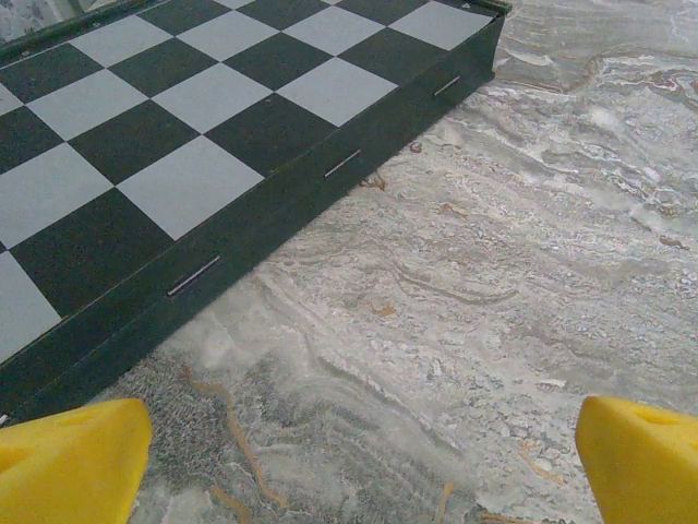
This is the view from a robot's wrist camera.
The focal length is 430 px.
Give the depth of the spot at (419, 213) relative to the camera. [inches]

8.0 in

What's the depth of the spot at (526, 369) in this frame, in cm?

15.6 cm

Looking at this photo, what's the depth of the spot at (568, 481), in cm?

13.4 cm

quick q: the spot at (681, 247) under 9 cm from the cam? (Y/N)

N

